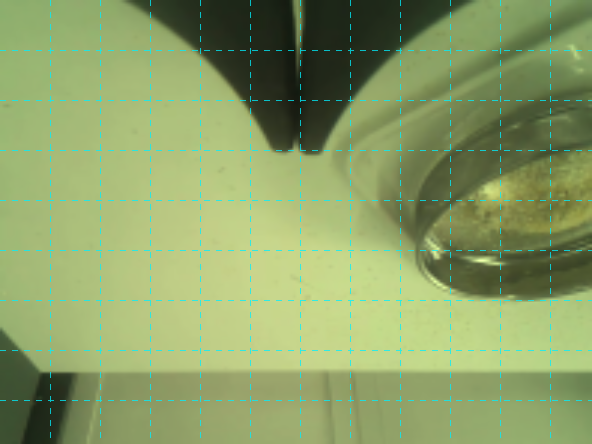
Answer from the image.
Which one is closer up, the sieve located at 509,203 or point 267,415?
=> sieve located at 509,203
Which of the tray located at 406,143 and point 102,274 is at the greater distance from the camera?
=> point 102,274
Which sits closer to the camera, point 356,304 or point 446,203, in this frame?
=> point 446,203
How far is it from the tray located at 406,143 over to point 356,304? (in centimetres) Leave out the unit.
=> 25.8
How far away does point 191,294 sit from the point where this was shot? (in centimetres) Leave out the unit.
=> 51.5
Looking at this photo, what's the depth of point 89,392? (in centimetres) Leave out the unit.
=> 89.9
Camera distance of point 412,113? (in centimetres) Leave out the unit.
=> 31.7
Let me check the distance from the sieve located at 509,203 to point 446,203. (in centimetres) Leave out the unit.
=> 8.6
